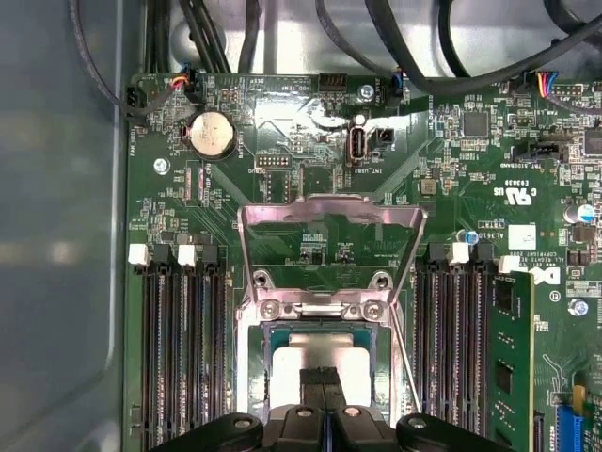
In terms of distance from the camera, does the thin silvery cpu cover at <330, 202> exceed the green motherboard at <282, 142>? Nope.
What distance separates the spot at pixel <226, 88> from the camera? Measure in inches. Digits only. 6.8
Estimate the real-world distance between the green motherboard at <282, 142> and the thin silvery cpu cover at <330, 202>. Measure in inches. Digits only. 2.7
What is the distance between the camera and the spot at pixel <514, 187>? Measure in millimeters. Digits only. 174
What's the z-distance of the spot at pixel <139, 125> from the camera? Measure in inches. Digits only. 6.8
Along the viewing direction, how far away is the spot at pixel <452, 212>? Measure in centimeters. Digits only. 17.3
